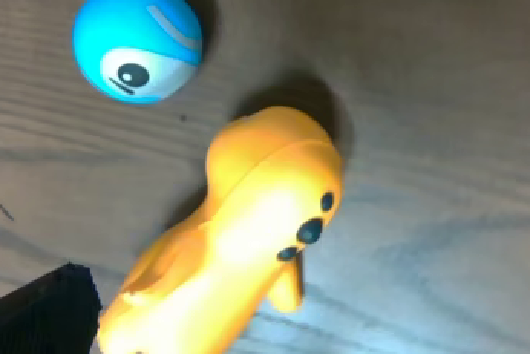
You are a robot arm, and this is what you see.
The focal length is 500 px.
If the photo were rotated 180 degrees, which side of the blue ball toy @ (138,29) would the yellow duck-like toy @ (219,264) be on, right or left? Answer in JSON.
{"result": "left"}
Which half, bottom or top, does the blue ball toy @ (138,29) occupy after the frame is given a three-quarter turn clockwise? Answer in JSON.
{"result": "bottom"}
